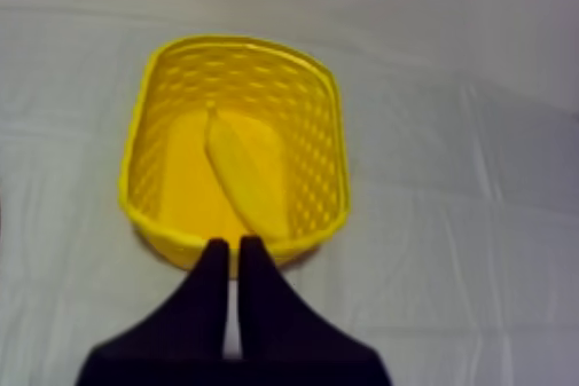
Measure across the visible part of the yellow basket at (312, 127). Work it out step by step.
Actual span ≈ 17.9 cm
Edge pixels: (126, 140), (347, 173)
Span in the image = √((347 - 126)² + (173 - 140)²) = 223 px
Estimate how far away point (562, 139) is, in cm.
59.2
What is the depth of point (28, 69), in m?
0.487
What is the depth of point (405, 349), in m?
0.390
